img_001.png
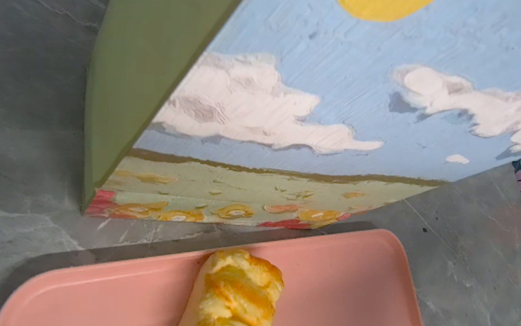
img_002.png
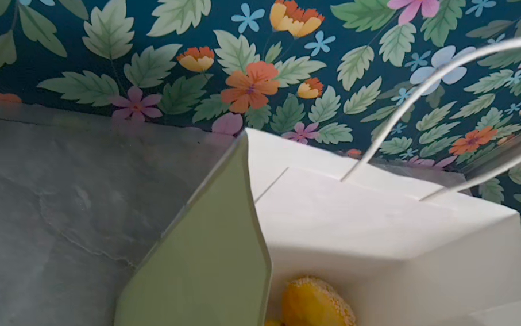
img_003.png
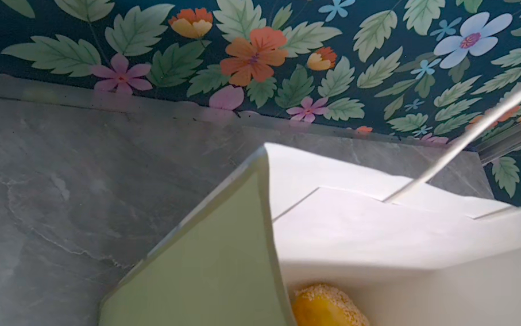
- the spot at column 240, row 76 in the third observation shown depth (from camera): 45 centimetres.
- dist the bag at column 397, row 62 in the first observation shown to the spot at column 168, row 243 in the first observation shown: 22 centimetres.
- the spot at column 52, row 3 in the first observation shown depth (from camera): 30 centimetres.
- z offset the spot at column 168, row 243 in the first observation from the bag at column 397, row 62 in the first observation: 17 centimetres.
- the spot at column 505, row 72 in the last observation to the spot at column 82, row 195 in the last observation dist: 58 centimetres.
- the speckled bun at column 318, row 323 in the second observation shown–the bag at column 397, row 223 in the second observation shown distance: 12 centimetres.
